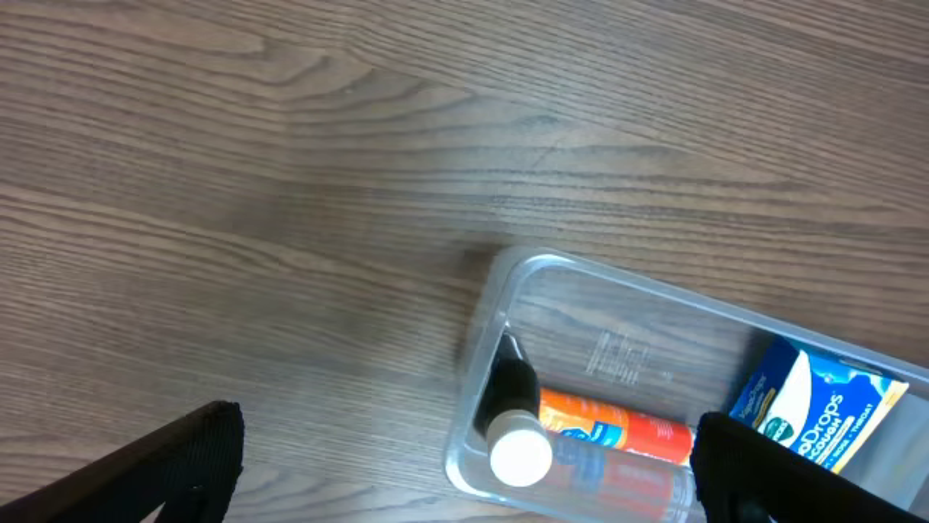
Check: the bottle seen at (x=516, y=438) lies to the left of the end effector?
no

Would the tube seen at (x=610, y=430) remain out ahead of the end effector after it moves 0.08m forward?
yes

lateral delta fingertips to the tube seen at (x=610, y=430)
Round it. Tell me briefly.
For the tube seen at (x=610, y=430): 0.10m right.

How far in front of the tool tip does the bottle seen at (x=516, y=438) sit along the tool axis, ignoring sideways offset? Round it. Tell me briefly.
0.09m in the pointing direction.

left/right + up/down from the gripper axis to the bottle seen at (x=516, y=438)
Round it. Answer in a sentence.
It's 0.02m right and 0.10m down.

